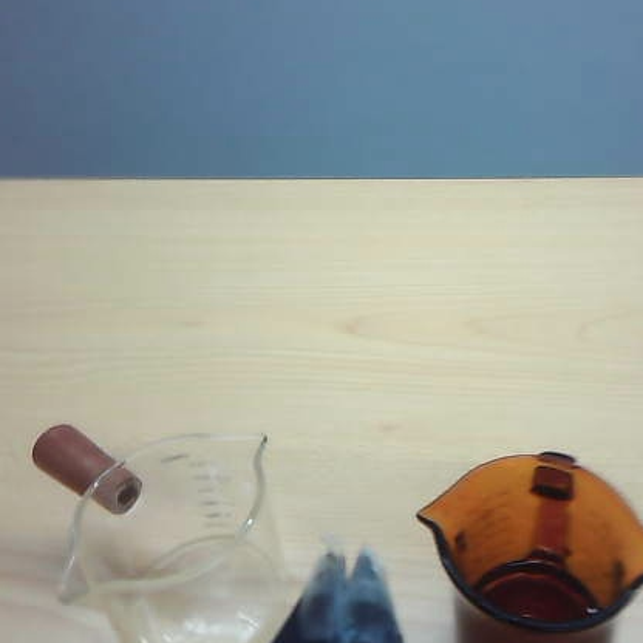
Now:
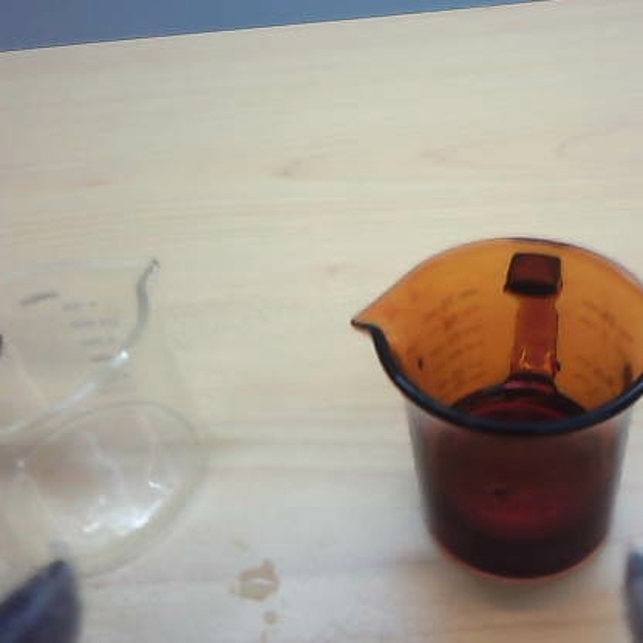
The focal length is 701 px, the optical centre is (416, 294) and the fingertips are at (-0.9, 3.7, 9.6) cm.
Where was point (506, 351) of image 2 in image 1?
[528, 536]
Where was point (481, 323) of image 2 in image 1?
[511, 515]
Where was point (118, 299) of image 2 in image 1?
[234, 463]
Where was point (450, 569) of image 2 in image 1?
out of view
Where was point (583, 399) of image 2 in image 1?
[586, 581]
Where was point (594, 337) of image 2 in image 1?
[596, 538]
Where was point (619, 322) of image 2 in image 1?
[614, 533]
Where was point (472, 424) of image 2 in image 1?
[502, 617]
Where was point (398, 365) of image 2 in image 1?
[448, 550]
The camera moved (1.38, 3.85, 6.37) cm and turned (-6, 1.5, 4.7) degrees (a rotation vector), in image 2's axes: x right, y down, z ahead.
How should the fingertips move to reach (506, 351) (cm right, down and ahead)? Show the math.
Same point in image 1: (528, 536)
Lens distortion: small
With the camera's turn undone = (528, 536) rotated by (6, -1.5, -4.7) degrees = (522, 447)
Disparity in y = 447 − 351 = 96 px
Pixels from centre = 447 − 294 = 153 px
Depth = (focal length × move down − pixels from centre × move ahead) ÷ disparity = (701 × 3.85 − 153 × 6.37) ÷ 96 = (2698.85 − 974.61) ÷ 96 = 1724.24 ÷ 96 = 18.0 cm
Right of the camera = (x − centre x) × depth ÷ focal length = (506 − 416) × 18.0 ÷ 701 = 2.3 cm
Down from the camera = (y − centre y) × depth ÷ focal length = (351 − 294) × 18.0 ÷ 701 = 1.5 cm
Offset = (right, down, depth) − fingertips = (2.3, 1.5, 18.0) − (-0.9, 3.7, 9.6) = (3.2, -2.2, 8.4) cm
If I closed now, would that point be between the fingertips? no
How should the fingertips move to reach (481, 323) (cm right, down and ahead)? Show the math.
Same point in image 1: (511, 515)
Lens distortion: small
With the camera's turn undone = (511, 515) rotated by (6, -1.5, -4.7) degrees = (504, 429)
Disparity in y = 429 − 323 = 106 px
Pixels from centre = 429 − 294 = 135 px
Depth = (focal length × move down − pixels from centre × move ahead) ÷ disparity = (701 × 3.85 − 135 × 6.37) ÷ 106 = (2698.85 − 859.95) ÷ 106 = 1838.9 ÷ 106 = 17.3 cm
Right of the camera = (x − centre x) × depth ÷ focal length = (481 − 416) × 17.3 ÷ 701 = 1.6 cm
Down from the camera = (y − centre y) × depth ÷ focal length = (323 − 294) × 17.3 ÷ 701 = 0.7 cm
Offset = (right, down, depth) − fingertips = (1.6, 0.7, 17.3) − (-0.9, 3.7, 9.6) = (2.5, -3.0, 7.7) cm
If I closed now, would that point be between the fingertips? no
